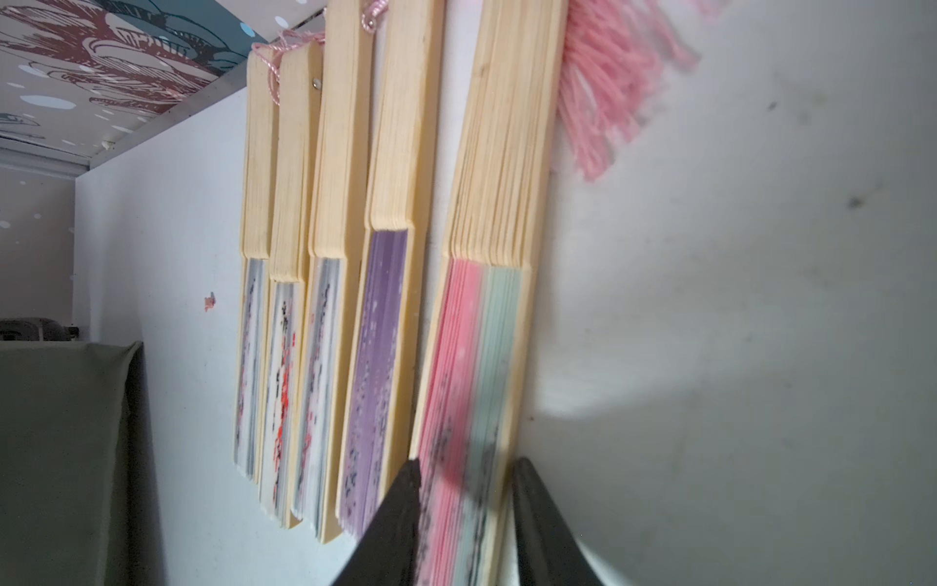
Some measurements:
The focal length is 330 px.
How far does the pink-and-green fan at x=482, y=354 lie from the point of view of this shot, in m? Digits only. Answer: 0.097
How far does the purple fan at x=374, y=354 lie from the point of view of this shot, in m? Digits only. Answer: 0.121
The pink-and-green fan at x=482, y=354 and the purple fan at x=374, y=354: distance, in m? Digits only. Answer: 0.046
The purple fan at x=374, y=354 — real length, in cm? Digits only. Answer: 10.8
